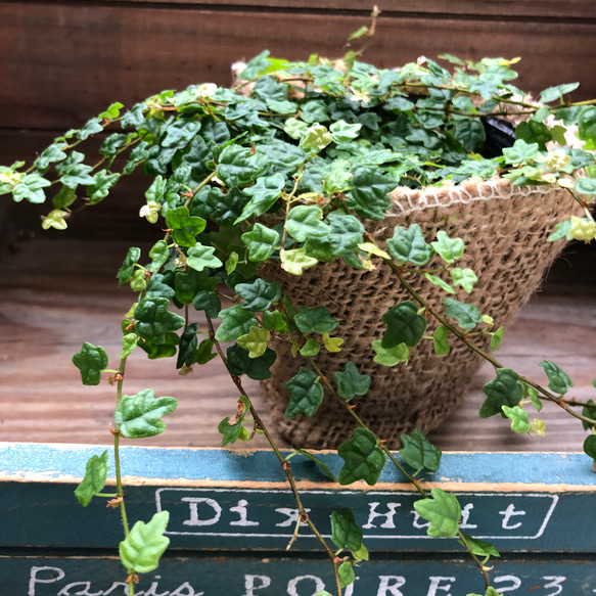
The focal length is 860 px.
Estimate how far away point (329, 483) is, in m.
0.316
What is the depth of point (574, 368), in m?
0.441
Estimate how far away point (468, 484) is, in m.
0.317
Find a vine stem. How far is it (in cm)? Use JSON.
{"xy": [280, 459], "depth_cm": 30.0}
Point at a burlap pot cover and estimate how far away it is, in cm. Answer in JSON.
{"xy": [369, 295], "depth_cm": 31.6}
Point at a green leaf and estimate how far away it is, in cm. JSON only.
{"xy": [145, 544], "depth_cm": 25.2}
